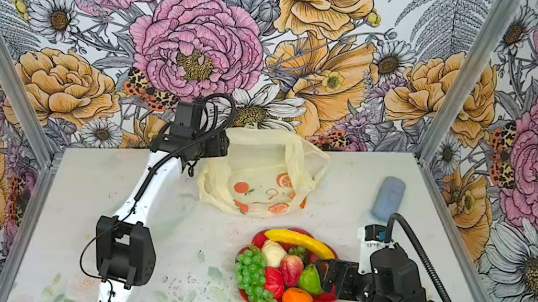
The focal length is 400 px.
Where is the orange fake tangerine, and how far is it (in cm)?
(296, 301), 87.6 cm
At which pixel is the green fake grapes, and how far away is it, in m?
(251, 264), 0.890 m
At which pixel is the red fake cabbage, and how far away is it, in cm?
(274, 282), 89.4 cm
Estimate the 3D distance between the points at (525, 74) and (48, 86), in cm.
116.1
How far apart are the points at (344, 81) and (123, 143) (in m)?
0.688
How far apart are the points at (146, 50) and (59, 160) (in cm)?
47.0
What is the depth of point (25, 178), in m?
1.161
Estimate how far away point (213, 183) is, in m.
1.078
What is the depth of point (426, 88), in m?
1.103
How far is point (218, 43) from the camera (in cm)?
100.2
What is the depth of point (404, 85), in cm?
109.3
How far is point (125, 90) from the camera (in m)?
1.097
